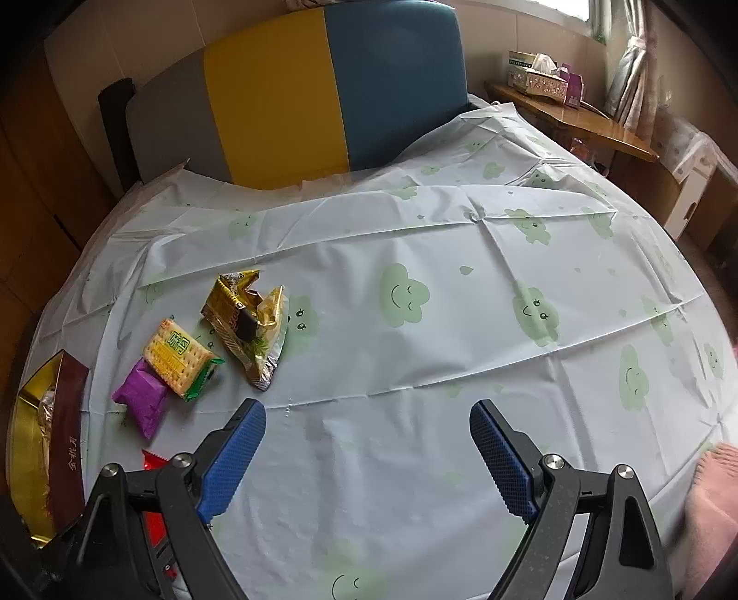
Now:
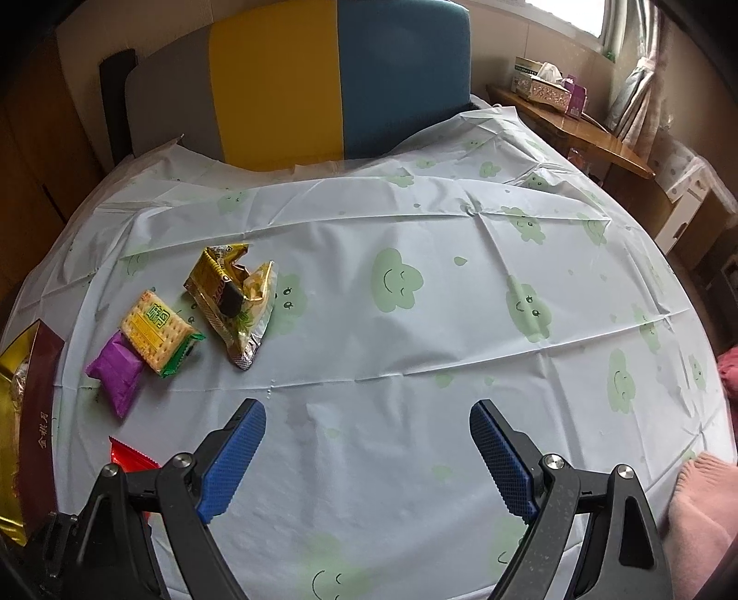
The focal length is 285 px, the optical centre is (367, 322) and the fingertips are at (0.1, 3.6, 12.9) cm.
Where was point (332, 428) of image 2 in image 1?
[347, 441]
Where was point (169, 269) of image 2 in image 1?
[185, 297]
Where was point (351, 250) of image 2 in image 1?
[359, 268]
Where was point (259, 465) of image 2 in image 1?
[280, 478]
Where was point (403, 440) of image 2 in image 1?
[415, 449]
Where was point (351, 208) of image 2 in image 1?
[357, 225]
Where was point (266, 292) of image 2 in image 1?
[279, 316]
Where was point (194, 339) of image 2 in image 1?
[214, 363]
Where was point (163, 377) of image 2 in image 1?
[187, 400]
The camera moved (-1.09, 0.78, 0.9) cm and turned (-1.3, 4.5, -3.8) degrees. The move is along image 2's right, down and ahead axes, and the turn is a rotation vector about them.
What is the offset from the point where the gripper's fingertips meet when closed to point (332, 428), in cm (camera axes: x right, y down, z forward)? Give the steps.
Match in image 1: (347, 441)
Lens distortion: small
Without the rotation = (347, 441) rotated by (1.3, -4.5, 3.8) degrees = (317, 432)
Shift in x = 317 - 332 = -15 px
Pixels from centre = 317 - 367 = -50 px
Depth = (focal length × move right - pixels from centre × move ahead) / shift = (285 × (-1.09) - (-50) × 0.9) / (-15) = (-310.65 - (-45)) / (-15) = -265.65 / (-15) = 17.7 cm
Right of the camera ≈ -2.3 cm
Down from the camera ≈ 6.9 cm
Offset = (right, down, depth) - fingertips = (-2.3, 6.9, 17.7) - (0.1, 3.6, 12.9) = (-2.4, 3.3, 4.8) cm
Would the fingertips close on that exact spot? no
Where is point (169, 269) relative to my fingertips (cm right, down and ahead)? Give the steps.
Match in image 1: (185, 297)
Lens distortion: too large to triangulate
Depth by eye ≈ 25.3 cm
Right of the camera ≈ -21.8 cm
Down from the camera ≈ -5.8 cm
Offset = (right, down, depth) - fingertips = (-21.8, -5.8, 25.3) - (0.1, 3.6, 12.9) = (-21.9, -9.4, 12.4) cm
Would the fingertips close on that exact spot? no
